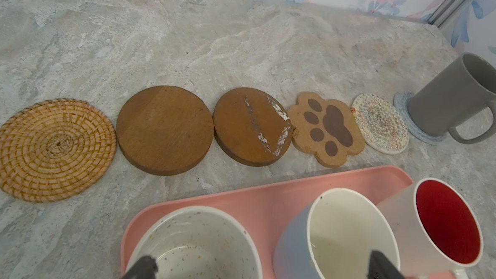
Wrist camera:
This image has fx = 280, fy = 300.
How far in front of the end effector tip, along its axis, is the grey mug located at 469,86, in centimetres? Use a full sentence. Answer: Counting only the direction the gripper points, the grey mug located at 469,86 is ahead of the jaw tips by 32 centimetres.
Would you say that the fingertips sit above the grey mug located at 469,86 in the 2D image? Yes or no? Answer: No.
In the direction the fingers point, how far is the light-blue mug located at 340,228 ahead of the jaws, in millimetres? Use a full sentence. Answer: The axial distance from the jaws to the light-blue mug located at 340,228 is 130 millimetres.
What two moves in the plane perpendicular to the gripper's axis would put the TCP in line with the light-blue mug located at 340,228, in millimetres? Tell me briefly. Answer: Move 79 millimetres to the right and 133 millimetres down.
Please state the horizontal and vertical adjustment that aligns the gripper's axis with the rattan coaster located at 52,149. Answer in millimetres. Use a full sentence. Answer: It's 202 millimetres to the left and 73 millimetres down in the gripper's frame.
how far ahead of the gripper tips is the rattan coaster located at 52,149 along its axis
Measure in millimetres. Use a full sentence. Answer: The forward offset of the rattan coaster located at 52,149 from the gripper's fingertips along the gripper's pointing direction is 167 millimetres.
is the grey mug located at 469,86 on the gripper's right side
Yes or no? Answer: yes
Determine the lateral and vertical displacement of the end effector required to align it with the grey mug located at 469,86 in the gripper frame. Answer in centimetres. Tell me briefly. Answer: Go 31 centimetres to the right and 7 centimetres down.
